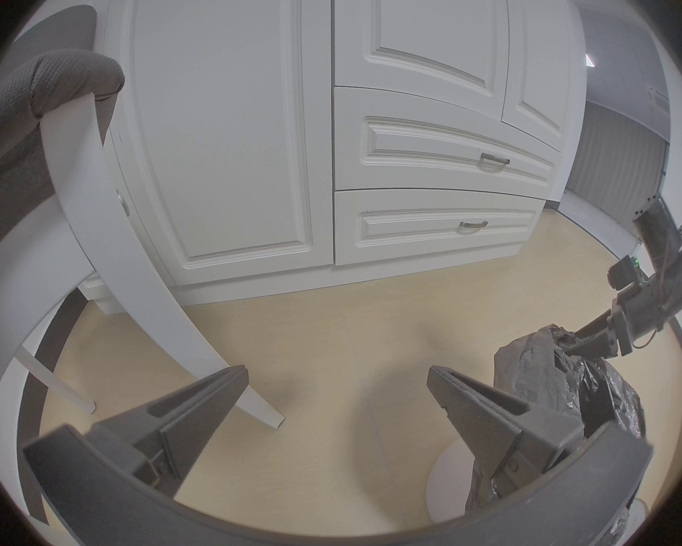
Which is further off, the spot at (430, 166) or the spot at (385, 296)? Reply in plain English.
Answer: I'd go with the spot at (385, 296).
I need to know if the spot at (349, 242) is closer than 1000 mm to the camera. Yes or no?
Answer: yes
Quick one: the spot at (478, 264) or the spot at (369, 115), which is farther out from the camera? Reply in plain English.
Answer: It would be the spot at (478, 264).
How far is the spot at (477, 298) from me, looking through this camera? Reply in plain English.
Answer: It's 508 mm away.
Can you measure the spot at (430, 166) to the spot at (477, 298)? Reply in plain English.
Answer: Estimated: 393 mm.
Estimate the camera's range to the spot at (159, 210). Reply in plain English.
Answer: Somewhere near 288 mm.
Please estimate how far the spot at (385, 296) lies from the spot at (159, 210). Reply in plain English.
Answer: Roughly 554 mm in a straight line.
